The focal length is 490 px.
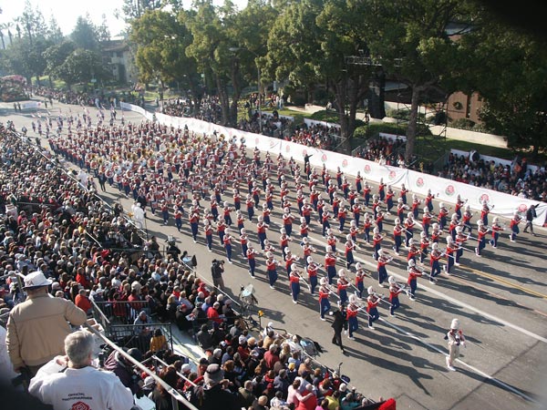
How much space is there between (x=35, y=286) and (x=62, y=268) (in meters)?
8.58

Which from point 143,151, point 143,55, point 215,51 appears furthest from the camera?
point 143,55

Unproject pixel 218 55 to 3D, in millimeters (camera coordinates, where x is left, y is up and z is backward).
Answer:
(4569, 12423, -40906)

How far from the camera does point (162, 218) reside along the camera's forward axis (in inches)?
925

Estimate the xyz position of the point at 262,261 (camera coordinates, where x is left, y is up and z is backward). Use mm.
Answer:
(418, -2091, -18125)

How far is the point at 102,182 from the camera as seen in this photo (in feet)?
91.9

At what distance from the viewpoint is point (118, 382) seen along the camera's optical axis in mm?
3447

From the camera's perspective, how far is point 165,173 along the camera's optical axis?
30578mm

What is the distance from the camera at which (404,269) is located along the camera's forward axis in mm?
17016

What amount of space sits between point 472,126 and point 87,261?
28858mm

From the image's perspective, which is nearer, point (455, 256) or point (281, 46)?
point (455, 256)

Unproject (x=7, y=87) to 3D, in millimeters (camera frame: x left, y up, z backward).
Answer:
(39017, 17200, -72500)

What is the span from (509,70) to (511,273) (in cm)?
1055

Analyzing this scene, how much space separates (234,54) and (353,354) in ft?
111

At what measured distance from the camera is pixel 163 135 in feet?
122

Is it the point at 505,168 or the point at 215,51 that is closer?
the point at 505,168

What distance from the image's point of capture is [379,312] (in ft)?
47.5

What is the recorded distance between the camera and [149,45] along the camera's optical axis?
2034 inches

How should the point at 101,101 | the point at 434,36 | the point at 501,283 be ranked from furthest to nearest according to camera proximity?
the point at 101,101 → the point at 434,36 → the point at 501,283

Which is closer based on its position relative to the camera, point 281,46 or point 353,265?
point 353,265

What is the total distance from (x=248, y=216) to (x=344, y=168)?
8182mm

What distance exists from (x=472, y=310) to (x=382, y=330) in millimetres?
2904

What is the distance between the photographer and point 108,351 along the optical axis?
795 centimetres
